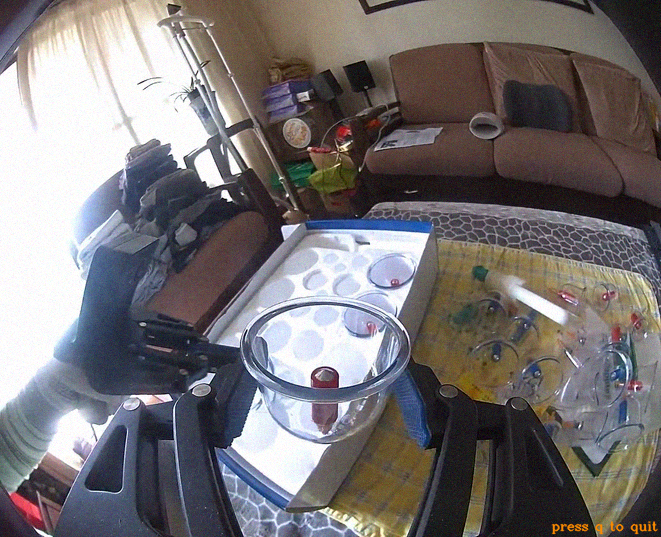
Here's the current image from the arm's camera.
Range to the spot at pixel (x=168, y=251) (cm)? 86.6 centimeters
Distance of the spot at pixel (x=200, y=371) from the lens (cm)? 16.9 centimeters
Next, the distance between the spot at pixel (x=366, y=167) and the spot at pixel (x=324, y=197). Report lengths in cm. 42.4 centimeters
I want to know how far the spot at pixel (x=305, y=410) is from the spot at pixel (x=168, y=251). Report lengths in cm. 100.2 centimeters
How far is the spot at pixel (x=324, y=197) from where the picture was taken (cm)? 155.9 centimeters
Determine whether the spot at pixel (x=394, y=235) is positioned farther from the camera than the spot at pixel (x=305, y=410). yes
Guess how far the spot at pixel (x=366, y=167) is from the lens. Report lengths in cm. 119.4 centimeters
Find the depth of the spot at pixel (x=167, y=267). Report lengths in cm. 83.1 centimeters
